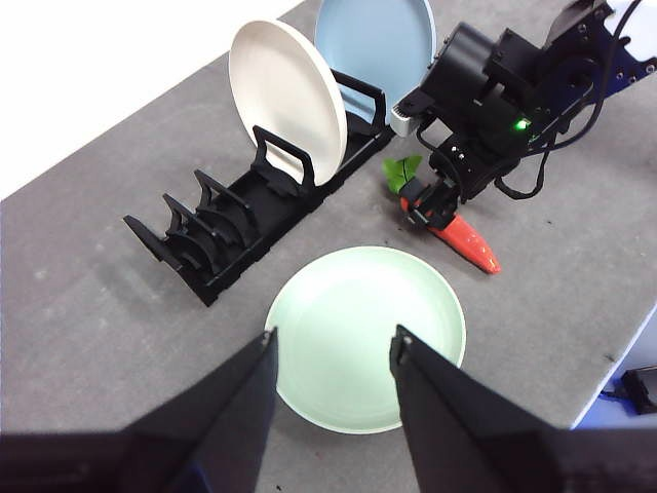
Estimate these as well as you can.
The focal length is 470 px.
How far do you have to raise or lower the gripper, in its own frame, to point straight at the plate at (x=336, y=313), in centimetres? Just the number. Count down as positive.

17.3

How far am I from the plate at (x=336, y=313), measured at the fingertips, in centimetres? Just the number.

37.7

